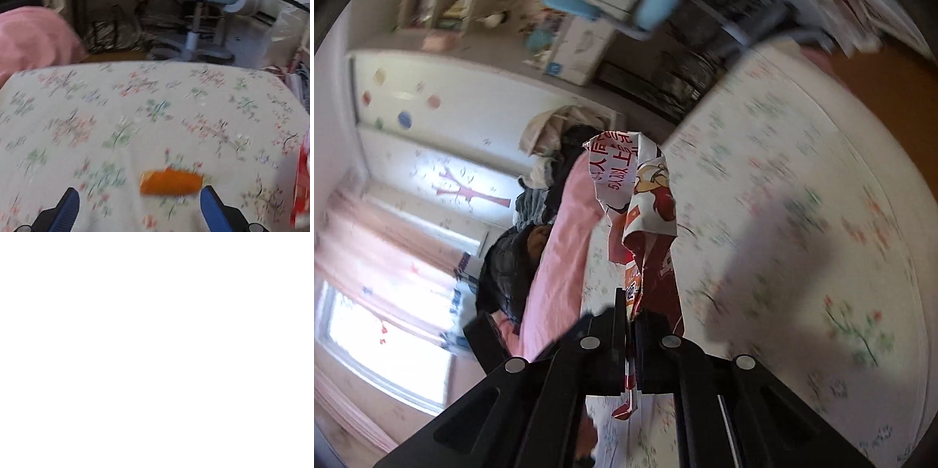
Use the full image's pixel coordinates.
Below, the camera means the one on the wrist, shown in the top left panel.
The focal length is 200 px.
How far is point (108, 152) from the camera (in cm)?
19.5
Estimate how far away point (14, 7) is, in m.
0.46
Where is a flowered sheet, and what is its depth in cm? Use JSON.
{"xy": [108, 123], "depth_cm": 21.9}
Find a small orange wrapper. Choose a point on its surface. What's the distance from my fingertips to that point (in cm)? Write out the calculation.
Where the fingertips would meet: pixel (139, 190), depth ≈ 13.1 cm
Small orange wrapper: pixel (171, 186), depth ≈ 16.3 cm
Forward = object depth - fingertip depth = 16.3 - 13.1 = 3.2 cm
Right of the fingertips ≈ 2.7 cm
Down from the fingertips ≈ 0.5 cm
Distance = sqrt(forward^2 + right^2 + down^2) = sqrt(3.2^2 + 2.7^2 + 0.5^2) = 4.2 cm
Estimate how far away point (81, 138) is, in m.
0.20
